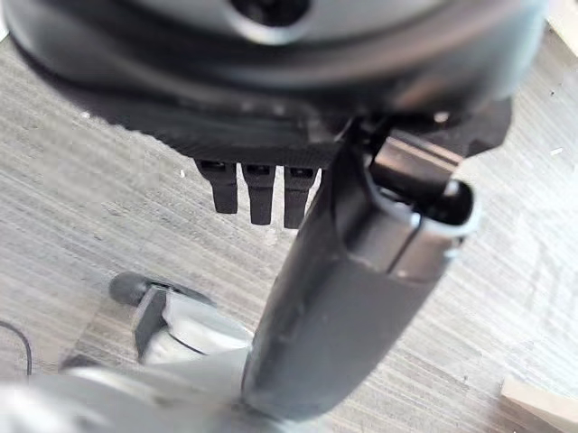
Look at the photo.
Query: Need depth of the spot at (x=396, y=358) from the camera. A rough figure will do. Reply in plain English.
Result: Somewhere near 71 centimetres.
Query: Need depth of the spot at (x=384, y=166) from the camera. A rough figure will do. Reply in plain English.
Result: Somewhere near 6 centimetres.
Query: Need depth of the spot at (x=457, y=292) from the camera. A rough figure will do. Reply in plain English.
Result: Somewhere near 81 centimetres.
Query: Need depth of the spot at (x=37, y=144) from the camera. A rough figure will do. Reply in plain English.
Result: Somewhere near 53 centimetres.
Query: Need depth of the spot at (x=51, y=125) from the camera. A rough figure will do. Reply in plain English.
Result: Somewhere near 54 centimetres.
Query: Need depth of the spot at (x=286, y=313) from the camera. A rough figure will do. Reply in plain English.
Result: Somewhere near 7 centimetres.
Query: what's the real distance the spot at (x=384, y=166) to the spot at (x=51, y=125)
A rough figure will do. Reply in plain English.
Result: Best guess: 73 centimetres.
